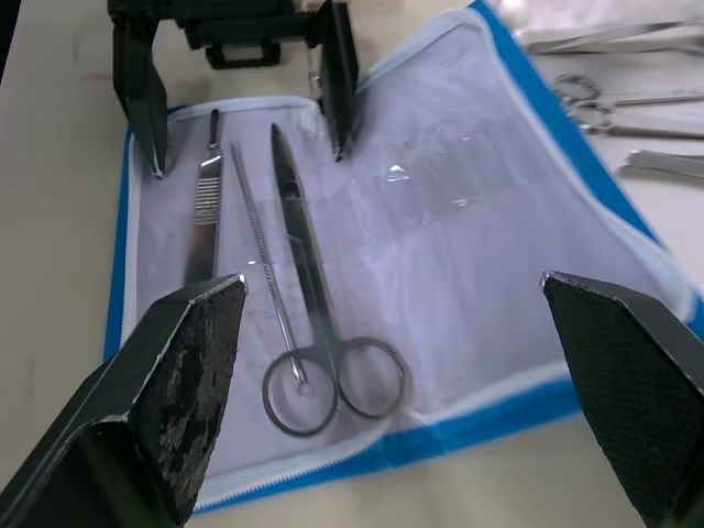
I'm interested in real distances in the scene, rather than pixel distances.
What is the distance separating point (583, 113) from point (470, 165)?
0.310 feet

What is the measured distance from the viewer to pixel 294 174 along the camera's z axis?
18.5cm

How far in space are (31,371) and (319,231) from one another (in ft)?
0.359

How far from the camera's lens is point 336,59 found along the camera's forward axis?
0.192 m

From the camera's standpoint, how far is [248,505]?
0.128m

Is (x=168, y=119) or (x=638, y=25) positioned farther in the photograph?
(x=638, y=25)

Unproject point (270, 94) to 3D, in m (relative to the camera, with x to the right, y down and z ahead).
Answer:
(-0.042, -0.085, 0.220)

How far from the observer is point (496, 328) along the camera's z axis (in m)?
0.146

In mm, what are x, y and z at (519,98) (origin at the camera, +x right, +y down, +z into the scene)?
(65, -63, 169)

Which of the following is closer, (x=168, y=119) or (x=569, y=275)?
(x=569, y=275)

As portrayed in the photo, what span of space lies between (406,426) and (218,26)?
0.199 meters

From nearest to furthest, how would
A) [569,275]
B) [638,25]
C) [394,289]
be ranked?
[569,275]
[394,289]
[638,25]

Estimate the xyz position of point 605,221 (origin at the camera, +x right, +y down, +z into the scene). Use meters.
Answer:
(0.077, -0.012, 0.132)

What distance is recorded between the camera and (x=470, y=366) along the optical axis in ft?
0.463

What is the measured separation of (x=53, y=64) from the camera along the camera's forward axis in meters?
0.225

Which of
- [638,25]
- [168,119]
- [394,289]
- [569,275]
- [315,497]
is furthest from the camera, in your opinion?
[638,25]

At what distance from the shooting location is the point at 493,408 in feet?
0.440

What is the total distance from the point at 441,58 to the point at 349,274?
113 millimetres

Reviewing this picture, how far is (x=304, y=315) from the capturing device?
153 mm

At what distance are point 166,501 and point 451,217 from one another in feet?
0.450

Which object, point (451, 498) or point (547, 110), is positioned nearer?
point (451, 498)

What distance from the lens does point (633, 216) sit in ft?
0.424

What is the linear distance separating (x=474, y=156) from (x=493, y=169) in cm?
1.1
